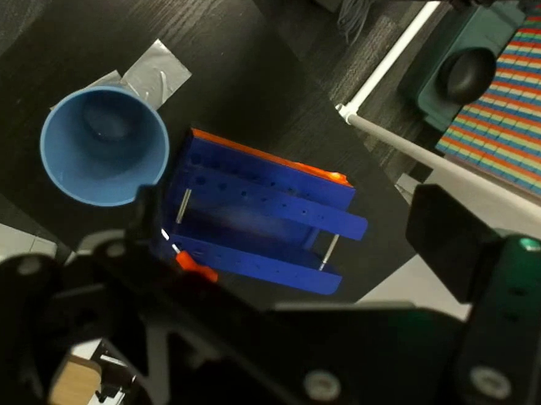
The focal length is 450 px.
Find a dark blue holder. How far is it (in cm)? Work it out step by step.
Pixel: (261, 204)
Edge pixels: (245, 275), (282, 160)
Apparent size = √((282 - 245)² + (275 - 160)²) = 121 px
Real size ≈ 12.5 cm
Depth = focal length × real size / apparent size = 450 × 12.5 / 121 = 46.5 cm
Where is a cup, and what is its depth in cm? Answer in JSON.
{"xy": [103, 140], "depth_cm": 44.6}
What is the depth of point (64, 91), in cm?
44.2
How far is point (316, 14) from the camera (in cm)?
143.7
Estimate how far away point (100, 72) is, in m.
0.441
